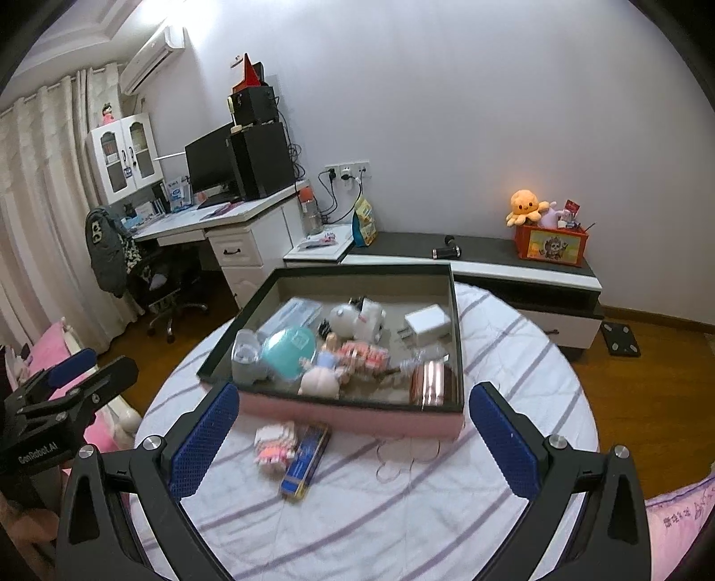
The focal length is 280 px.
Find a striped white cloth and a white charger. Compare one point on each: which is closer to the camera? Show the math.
Striped white cloth: at (403, 509), depth ≈ 18.1 cm
White charger: at (428, 323), depth ≈ 32.8 cm
Depths: 18.1 < 32.8
Answer: striped white cloth
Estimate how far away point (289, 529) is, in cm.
17.5
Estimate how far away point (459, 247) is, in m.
1.087
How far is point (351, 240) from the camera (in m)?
1.322
